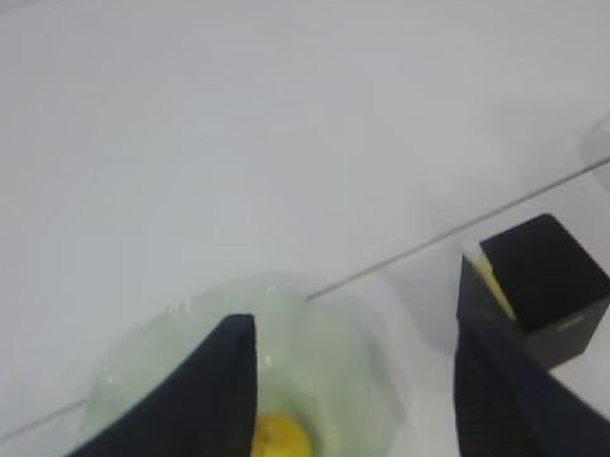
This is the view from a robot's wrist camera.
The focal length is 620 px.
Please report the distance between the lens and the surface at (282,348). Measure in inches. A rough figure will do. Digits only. 20
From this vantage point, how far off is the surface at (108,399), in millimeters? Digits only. 467
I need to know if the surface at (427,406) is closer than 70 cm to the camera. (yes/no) Yes.
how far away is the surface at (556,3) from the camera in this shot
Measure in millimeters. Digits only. 709
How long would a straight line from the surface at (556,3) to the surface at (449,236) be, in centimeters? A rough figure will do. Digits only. 36
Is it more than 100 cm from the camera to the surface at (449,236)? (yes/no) No.
